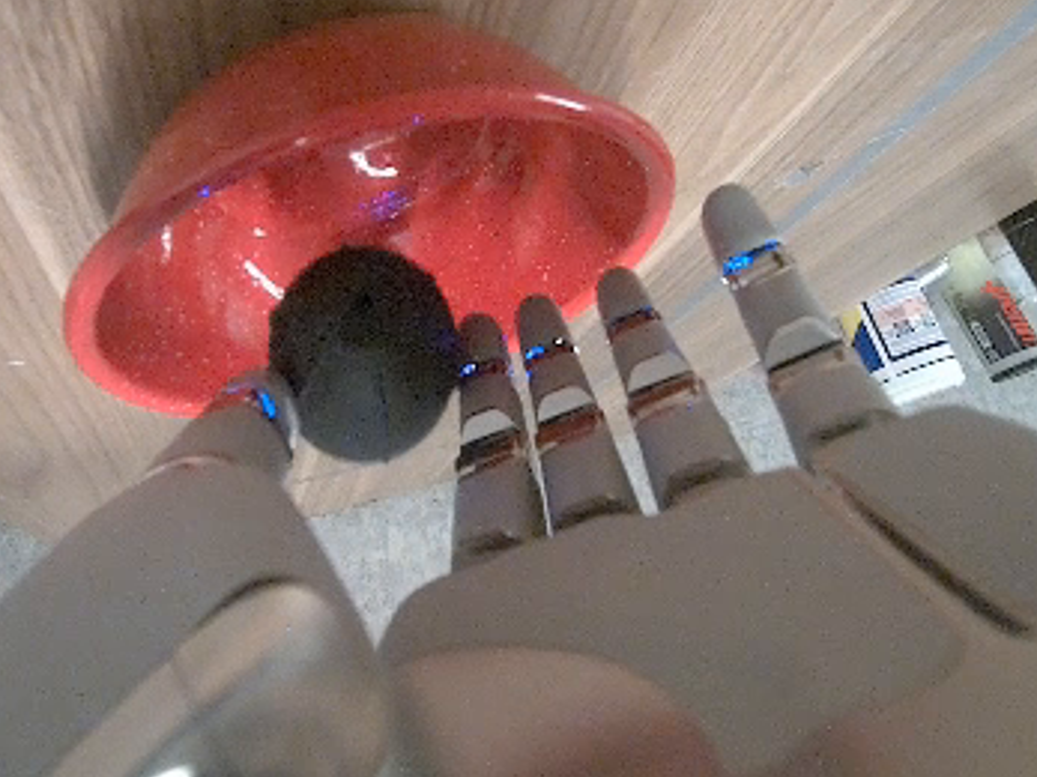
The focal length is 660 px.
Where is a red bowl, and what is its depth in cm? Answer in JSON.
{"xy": [321, 183], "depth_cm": 20.0}
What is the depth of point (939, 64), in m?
0.27
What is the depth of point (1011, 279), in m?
1.06
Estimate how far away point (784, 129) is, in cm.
27.9
